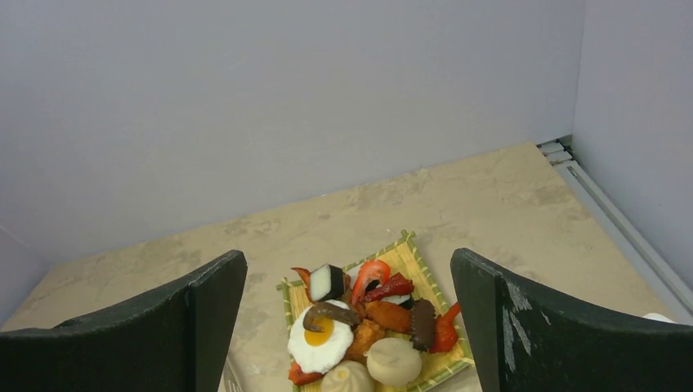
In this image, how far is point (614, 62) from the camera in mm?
463

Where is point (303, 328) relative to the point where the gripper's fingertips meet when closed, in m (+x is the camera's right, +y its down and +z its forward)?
(-0.059, 0.132, 0.289)

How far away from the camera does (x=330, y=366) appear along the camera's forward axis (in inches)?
15.50

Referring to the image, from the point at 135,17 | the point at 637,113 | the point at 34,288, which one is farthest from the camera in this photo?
the point at 34,288

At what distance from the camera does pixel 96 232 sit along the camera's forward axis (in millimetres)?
795

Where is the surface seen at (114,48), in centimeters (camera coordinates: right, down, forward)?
(-37.1, -23.7, 54.6)

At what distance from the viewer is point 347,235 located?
0.609m

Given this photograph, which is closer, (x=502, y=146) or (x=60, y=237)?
(x=502, y=146)

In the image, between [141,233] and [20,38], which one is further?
[141,233]

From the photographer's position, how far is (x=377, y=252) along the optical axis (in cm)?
54.0

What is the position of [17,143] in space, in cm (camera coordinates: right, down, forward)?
(-62.3, -10.7, 65.1)

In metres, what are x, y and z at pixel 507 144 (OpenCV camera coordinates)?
(0.285, -0.105, 0.655)

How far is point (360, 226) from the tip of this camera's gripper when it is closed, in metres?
0.469

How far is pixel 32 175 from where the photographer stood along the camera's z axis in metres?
0.698

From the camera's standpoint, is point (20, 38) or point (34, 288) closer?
point (20, 38)

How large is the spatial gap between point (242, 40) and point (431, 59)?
0.963 ft

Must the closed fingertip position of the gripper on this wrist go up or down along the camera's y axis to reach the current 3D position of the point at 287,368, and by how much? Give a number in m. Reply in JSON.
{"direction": "down", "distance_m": 0.191}

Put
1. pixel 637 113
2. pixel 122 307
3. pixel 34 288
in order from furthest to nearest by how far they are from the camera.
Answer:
pixel 34 288, pixel 637 113, pixel 122 307

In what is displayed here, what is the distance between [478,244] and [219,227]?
1.715 feet

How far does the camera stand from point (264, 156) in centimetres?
67.3

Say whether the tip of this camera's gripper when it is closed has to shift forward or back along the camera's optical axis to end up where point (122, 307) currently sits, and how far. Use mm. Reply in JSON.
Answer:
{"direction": "back", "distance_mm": 60}

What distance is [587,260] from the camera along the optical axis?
0.441 meters

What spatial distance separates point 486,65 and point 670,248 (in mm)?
355

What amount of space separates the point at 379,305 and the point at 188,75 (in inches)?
18.36

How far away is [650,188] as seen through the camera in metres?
0.450

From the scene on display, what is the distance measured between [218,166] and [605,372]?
2.300ft

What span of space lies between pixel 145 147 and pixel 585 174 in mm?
771
